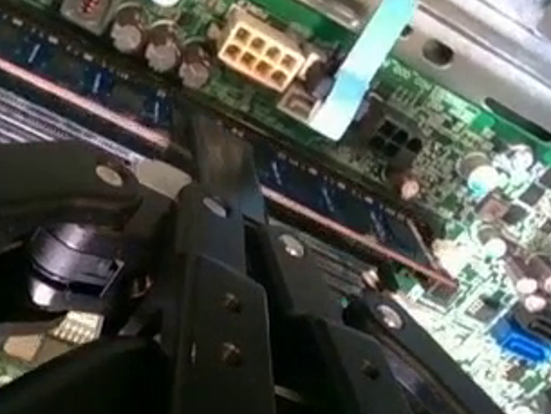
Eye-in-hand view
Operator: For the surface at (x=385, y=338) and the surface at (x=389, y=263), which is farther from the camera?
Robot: surface at (x=389, y=263)
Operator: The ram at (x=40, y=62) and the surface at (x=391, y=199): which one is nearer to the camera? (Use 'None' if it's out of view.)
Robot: ram at (x=40, y=62)
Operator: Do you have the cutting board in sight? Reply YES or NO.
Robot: NO
